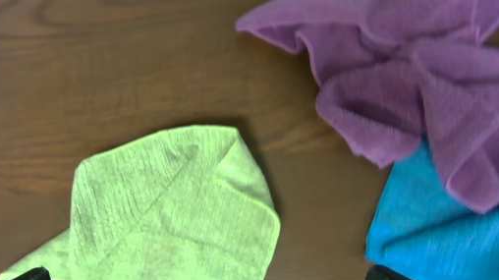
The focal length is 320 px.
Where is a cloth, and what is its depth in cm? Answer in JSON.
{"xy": [157, 260], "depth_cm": 36.8}
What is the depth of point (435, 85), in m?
0.300
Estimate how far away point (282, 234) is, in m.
0.357
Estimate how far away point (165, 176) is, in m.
0.368
